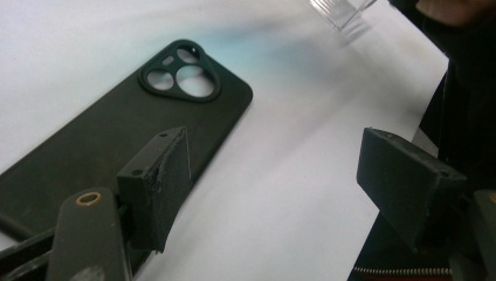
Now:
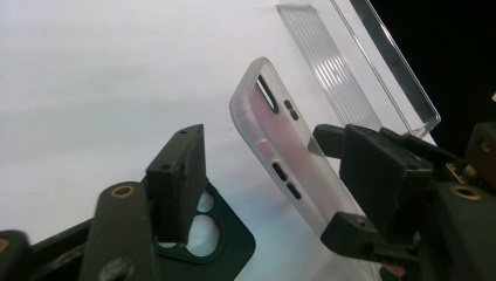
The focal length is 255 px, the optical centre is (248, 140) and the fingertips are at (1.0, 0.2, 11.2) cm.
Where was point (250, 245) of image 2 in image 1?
[247, 91]
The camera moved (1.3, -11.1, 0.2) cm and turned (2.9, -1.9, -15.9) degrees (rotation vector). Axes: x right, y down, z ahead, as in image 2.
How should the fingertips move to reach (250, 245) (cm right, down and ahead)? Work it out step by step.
Match in image 1: (247, 91)
Lens distortion: small
Without the rotation = (247, 91) rotated by (-2.9, 1.9, 15.9) degrees = (267, 107)
Disparity in y = 107 - 245 = -138 px
Pixels from centre = 107 - 140 = -33 px
Depth = (focal length * move down - pixels from centre * move ahead) / disparity = (255 * (-11.1) - (-33) * 0.2) / (-138) = (-2830.5 - (-6.6)) / (-138) = -2823.9 / (-138) = 20.5 cm
Right of the camera = (x - centre x) * depth / focal length = (250 - 248) * 20.5 / 255 = 0.2 cm
Down from the camera = (y - centre y) * depth / focal length = (245 - 140) * 20.5 / 255 = 8.4 cm
From the fingertips = (right, down, depth) - fingertips = (0.2, 8.4, 20.5) - (1.0, 0.2, 11.2) = (-0.8, 8.2, 9.3) cm
Between the fingers? no
